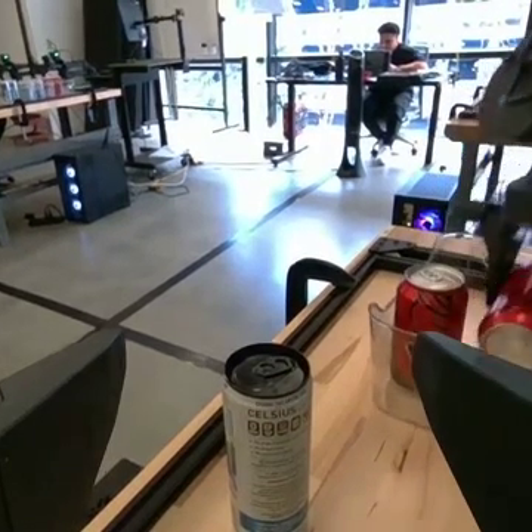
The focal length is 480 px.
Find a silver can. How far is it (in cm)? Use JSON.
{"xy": [269, 389], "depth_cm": 28.7}
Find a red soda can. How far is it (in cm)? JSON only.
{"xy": [433, 290], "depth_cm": 44.2}
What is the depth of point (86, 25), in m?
4.010
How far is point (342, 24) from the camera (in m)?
4.157
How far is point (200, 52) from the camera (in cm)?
468.6
